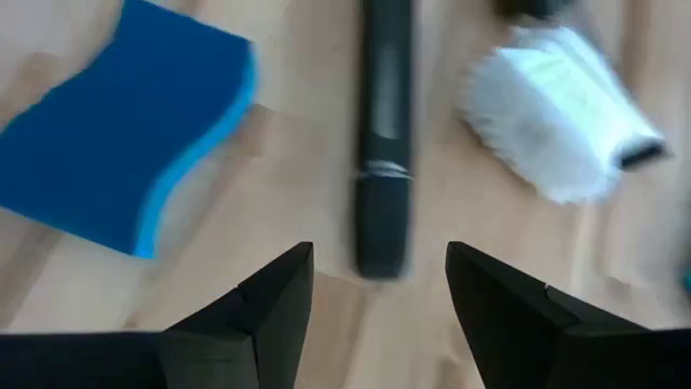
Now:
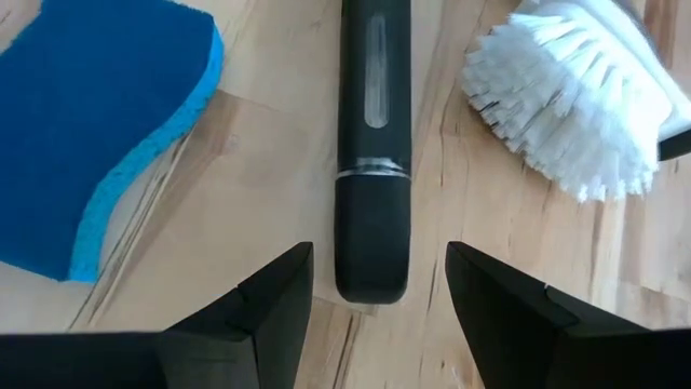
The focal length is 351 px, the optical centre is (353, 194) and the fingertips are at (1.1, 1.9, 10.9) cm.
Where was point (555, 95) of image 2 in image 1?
[536, 117]
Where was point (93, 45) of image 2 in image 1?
[153, 66]
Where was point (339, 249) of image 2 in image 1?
[357, 235]
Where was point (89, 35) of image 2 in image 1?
[150, 57]
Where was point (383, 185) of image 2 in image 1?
[393, 185]
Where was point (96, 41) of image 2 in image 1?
[156, 63]
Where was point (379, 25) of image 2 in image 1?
[390, 53]
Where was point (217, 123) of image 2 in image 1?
[252, 131]
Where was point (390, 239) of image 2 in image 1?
[398, 229]
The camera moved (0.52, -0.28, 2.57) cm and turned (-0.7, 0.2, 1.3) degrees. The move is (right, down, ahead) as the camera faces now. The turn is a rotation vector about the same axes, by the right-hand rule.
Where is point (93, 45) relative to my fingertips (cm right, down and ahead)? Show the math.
Match in image 1: (153, 66)
Lens distortion: small
Corrected for the turn = (153, 66) rotated by (0.7, -0.2, -1.3) degrees = (148, 65)
Parallax in x = 148 - 93 = 55 px
Pixels from centre = 148 - 353 = -205 px
Depth = (focal length × move right - pixels from centre × move ahead) / parallax = (351 × 0.52 - (-205) × 2.57) / 55 = (182.52 - (-526.85)) / 55 = 709.37 / 55 = 12.9 cm
Right of the camera = (x - centre x) × depth / focal length = (93 - 353) × 12.9 / 351 = -9.6 cm
Down from the camera = (y - centre y) × depth / focal length = (45 - 194) × 12.9 / 351 = -5.5 cm
From the fingertips = (right, down, depth) - fingertips = (-9.6, -5.5, 12.9) - (1.1, 1.9, 10.9) = (-10.7, -7.4, 2.0) cm
Is that point where the fingertips would close? no
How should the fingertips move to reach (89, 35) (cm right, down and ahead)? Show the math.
Match in image 1: (150, 57)
Lens distortion: small
Corrected for the turn = (150, 57) rotated by (0.7, -0.2, -1.3) degrees = (144, 56)
Parallax in x = 144 - 89 = 55 px
Pixels from centre = 144 - 353 = -209 px
Depth = (focal length × move right - pixels from centre × move ahead) / parallax = (351 × 0.52 - (-209) × 2.57) / 55 = (182.52 - (-537.13)) / 55 = 719.65 / 55 = 13.1 cm
Right of the camera ≈ -10.0 cm
Down from the camera ≈ -6.0 cm
From the fingertips = (right, down, depth) - fingertips = (-10.0, -6.0, 13.1) - (1.1, 1.9, 10.9) = (-11.1, -7.9, 2.2) cm
Is that point where the fingertips would close? no
